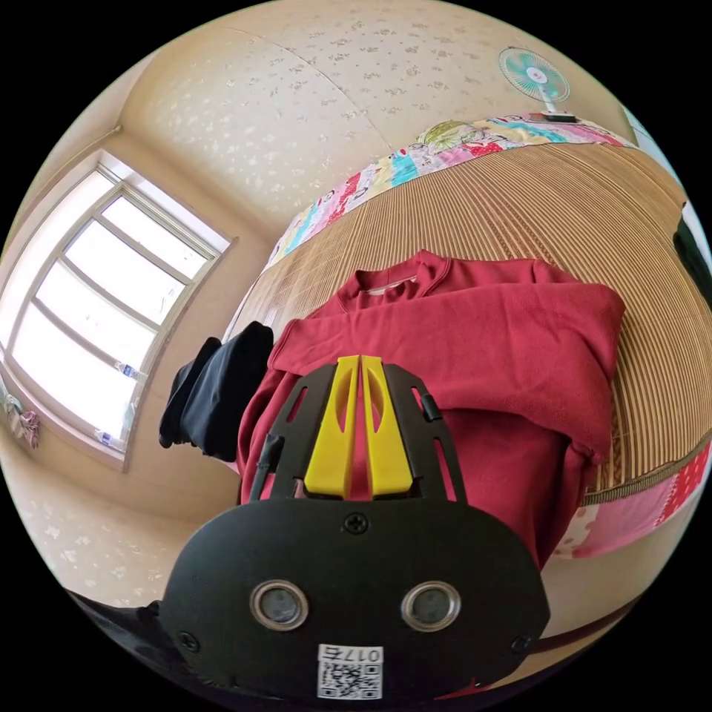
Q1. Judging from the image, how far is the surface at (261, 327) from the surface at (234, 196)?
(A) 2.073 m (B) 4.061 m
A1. A

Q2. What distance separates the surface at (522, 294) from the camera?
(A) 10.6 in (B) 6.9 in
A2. B

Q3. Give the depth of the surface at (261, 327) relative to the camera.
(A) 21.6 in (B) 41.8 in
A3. A

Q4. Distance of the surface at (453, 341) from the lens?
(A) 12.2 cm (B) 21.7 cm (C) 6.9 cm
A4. B

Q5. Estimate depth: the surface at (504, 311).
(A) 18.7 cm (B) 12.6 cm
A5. A

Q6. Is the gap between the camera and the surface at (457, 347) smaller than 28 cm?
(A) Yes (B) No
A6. A

